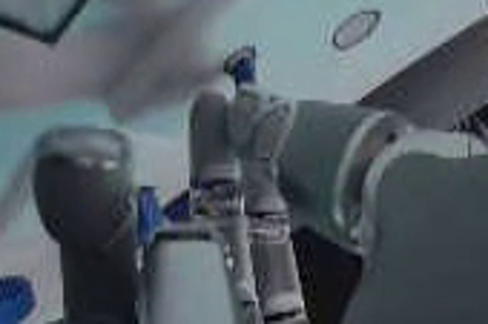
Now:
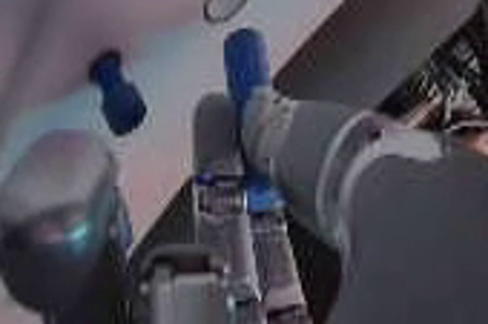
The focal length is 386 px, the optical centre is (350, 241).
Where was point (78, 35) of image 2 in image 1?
[229, 26]
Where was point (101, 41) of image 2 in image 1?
[244, 38]
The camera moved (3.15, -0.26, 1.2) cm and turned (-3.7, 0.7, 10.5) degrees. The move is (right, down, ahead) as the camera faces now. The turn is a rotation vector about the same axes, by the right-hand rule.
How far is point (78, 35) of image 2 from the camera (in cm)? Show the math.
Same point in image 1: (229, 26)
Lens distortion: too large to triangulate
Depth ≈ 8.8 cm
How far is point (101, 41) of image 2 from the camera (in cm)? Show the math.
Same point in image 1: (244, 38)
Lens distortion: too large to triangulate
Depth ≈ 9.8 cm
